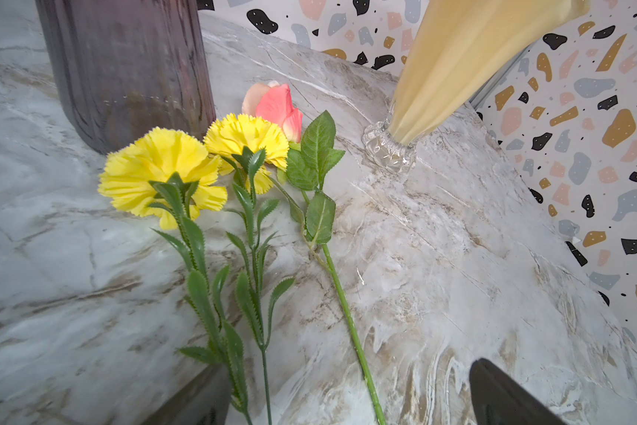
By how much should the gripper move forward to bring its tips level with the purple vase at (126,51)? Something like 12.5 cm.
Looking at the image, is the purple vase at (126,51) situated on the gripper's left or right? Left, as far as I can tell.
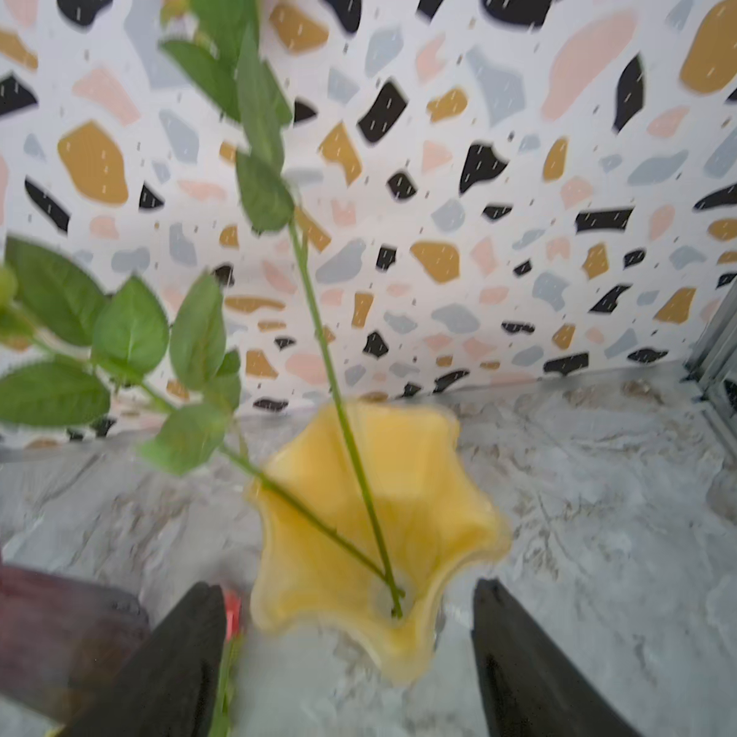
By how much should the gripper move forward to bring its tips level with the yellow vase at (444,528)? Something like 11.7 cm.
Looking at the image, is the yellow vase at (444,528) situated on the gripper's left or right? Right, as far as I can tell.
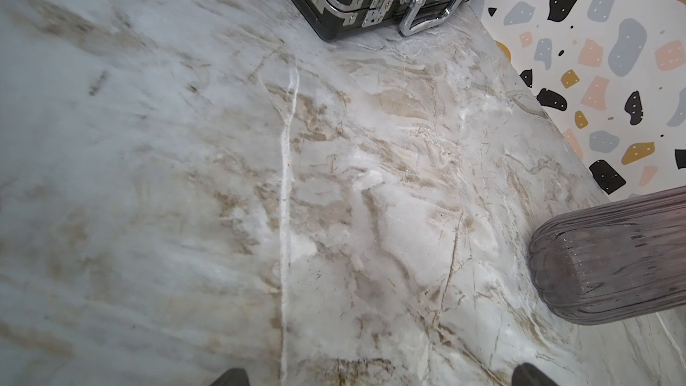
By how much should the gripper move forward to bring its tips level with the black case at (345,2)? Something like 18.9 cm.
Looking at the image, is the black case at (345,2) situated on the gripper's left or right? Left, as far as I can tell.
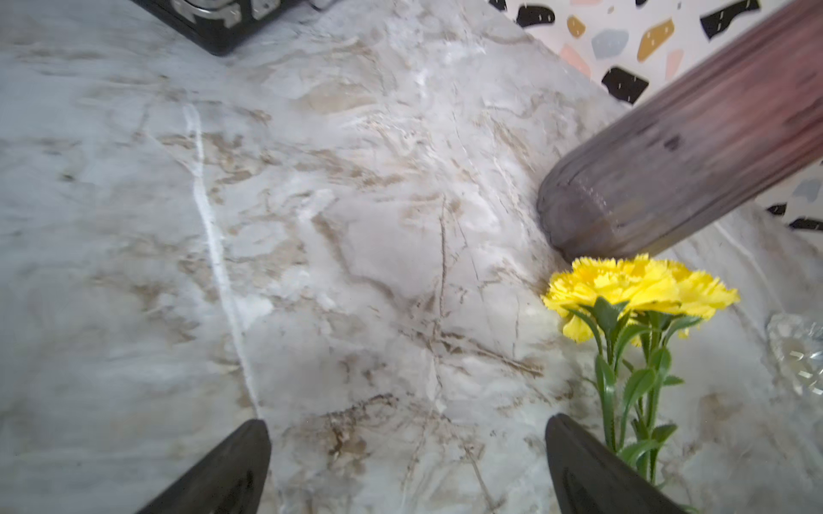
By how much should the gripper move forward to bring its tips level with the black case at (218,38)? Something like 16.9 cm.
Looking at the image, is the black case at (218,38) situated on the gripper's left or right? Left, as far as I can tell.
